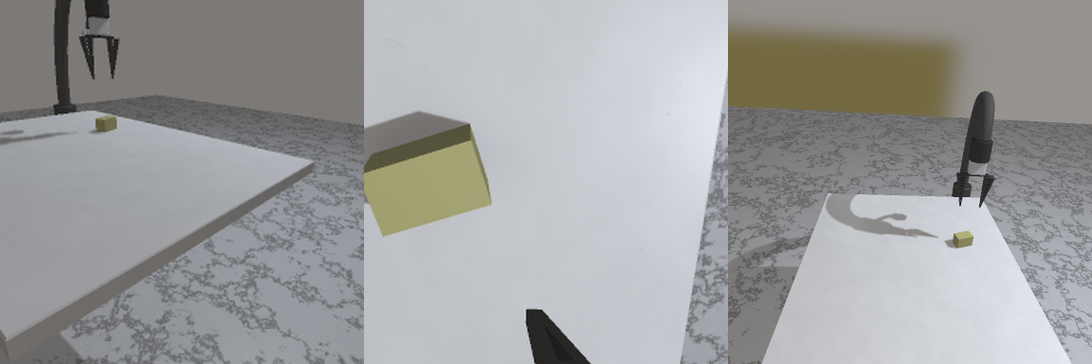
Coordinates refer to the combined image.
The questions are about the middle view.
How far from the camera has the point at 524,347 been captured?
320 millimetres

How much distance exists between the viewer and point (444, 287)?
0.295 meters

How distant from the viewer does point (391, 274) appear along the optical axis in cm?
28.6

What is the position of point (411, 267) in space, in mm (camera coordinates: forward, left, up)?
(287, 85, -54)

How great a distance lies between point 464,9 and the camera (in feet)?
0.800

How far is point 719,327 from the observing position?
4.035 feet

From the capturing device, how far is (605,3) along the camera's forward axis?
256mm

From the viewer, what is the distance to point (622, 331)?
327 millimetres

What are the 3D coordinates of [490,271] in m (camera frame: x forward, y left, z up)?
(0.297, 0.036, -0.057)

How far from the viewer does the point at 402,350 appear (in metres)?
0.306

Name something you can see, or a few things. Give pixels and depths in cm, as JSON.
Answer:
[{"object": "block", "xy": [425, 181], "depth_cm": 23.0}]
